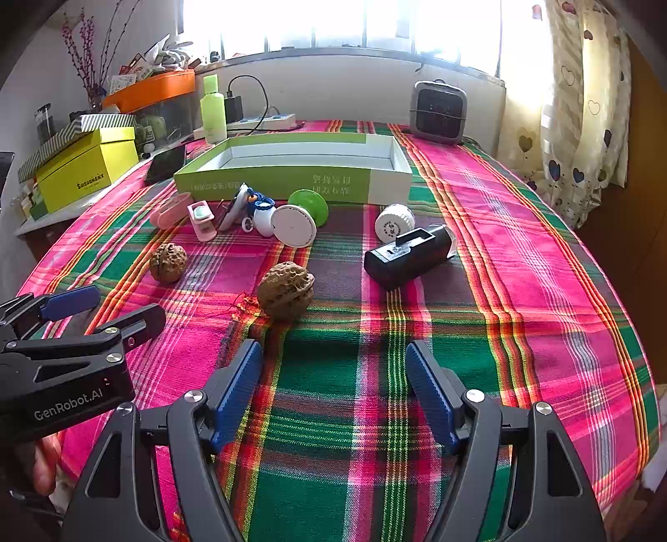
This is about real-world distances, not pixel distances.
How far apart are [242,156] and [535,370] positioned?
418 millimetres

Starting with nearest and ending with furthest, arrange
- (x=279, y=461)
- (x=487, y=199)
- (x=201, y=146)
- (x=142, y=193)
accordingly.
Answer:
1. (x=279, y=461)
2. (x=487, y=199)
3. (x=142, y=193)
4. (x=201, y=146)

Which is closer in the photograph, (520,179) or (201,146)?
(520,179)

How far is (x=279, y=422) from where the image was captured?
0.098m

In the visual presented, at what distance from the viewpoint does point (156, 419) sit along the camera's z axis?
6.0cm

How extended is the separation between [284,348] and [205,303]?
62 mm

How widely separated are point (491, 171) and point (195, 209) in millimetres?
430

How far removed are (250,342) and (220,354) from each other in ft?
0.091

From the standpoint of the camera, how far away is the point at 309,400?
106mm

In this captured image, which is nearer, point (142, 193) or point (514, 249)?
point (514, 249)

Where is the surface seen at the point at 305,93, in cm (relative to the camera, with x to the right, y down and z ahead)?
(-7.2, -52.8, 58.5)

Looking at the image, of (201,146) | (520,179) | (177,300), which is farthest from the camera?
(201,146)

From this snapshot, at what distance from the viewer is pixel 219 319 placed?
0.447 feet

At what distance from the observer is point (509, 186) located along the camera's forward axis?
12.00 inches

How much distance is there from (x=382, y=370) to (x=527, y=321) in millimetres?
106

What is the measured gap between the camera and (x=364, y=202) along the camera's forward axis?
230 millimetres

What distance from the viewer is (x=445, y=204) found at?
0.239m

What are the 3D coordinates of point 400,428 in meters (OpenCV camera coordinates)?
(0.030, 0.065, 0.095)

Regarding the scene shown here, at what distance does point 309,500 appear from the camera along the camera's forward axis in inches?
2.89

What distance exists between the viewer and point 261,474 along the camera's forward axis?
0.080 m

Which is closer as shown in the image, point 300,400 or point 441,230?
point 300,400

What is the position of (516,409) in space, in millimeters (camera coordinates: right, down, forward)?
(64, 45, 63)

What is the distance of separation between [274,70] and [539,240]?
29.57 inches
